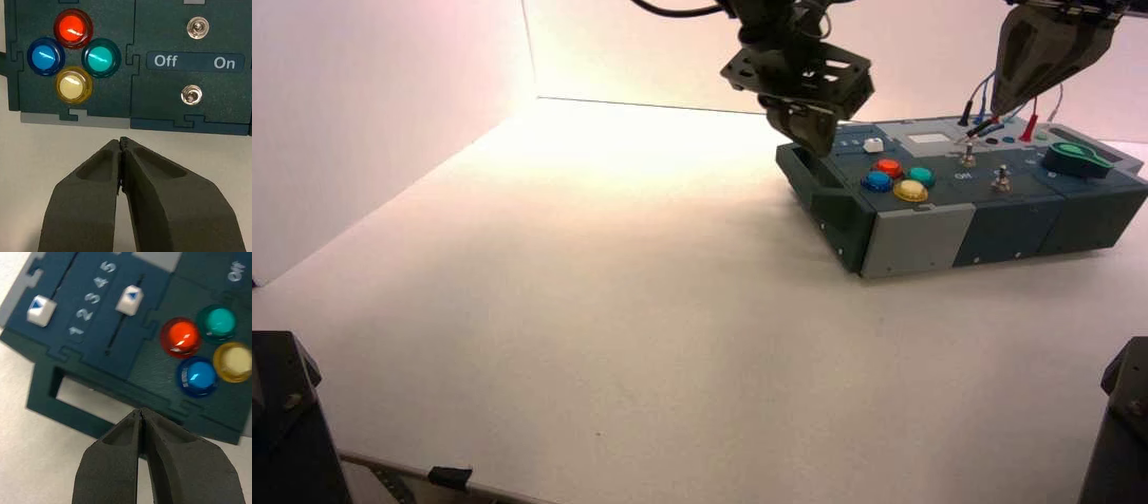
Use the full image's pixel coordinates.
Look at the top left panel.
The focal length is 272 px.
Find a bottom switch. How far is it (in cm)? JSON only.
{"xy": [191, 95], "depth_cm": 22.3}
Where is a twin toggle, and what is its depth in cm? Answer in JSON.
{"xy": [198, 27], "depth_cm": 21.2}
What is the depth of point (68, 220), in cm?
7.0
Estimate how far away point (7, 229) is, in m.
0.383
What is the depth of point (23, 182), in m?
0.361
